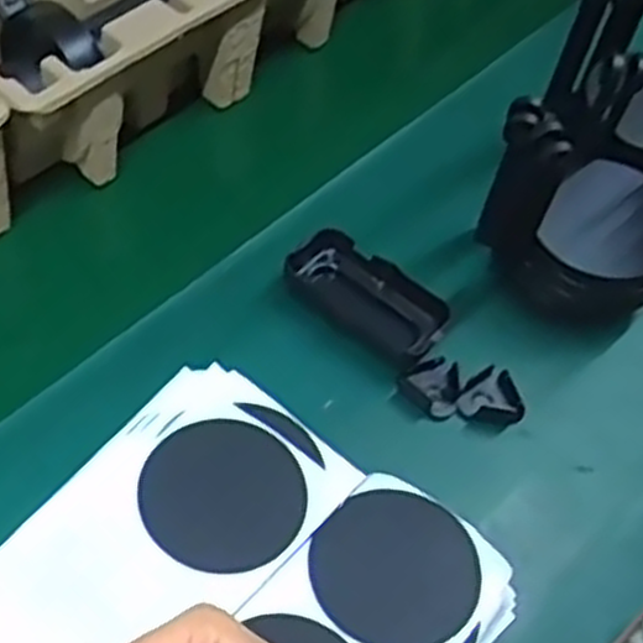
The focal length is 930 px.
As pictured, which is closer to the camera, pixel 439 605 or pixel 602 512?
pixel 439 605

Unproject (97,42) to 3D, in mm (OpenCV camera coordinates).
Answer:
(-149, -181, 631)

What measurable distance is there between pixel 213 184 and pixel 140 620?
41.2 cm

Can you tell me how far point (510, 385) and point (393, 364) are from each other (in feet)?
0.242

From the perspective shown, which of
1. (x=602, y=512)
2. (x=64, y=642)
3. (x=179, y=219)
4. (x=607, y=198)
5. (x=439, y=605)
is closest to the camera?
(x=64, y=642)

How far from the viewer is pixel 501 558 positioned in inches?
21.14

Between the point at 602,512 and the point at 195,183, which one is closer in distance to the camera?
the point at 602,512

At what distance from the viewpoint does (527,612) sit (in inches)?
20.86

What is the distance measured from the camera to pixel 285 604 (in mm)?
492

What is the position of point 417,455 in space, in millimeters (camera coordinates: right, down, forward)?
(58, 83, 575)

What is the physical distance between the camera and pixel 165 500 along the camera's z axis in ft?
1.667

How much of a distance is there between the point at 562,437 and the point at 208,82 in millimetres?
378

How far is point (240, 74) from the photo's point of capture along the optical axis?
74.9 centimetres

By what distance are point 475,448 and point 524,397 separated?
0.155 feet

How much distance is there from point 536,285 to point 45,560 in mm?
365

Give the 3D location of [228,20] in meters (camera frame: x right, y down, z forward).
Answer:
(-0.069, -0.210, 0.695)

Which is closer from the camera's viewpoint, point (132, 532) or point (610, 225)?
point (132, 532)

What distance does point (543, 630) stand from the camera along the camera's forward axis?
1.728 feet

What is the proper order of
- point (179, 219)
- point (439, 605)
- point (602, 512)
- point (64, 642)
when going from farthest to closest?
point (179, 219), point (602, 512), point (439, 605), point (64, 642)

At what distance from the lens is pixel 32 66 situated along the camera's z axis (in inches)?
24.08

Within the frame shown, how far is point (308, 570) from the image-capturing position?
0.508 meters

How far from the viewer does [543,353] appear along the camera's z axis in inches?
24.54

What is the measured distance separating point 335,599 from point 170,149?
406 mm
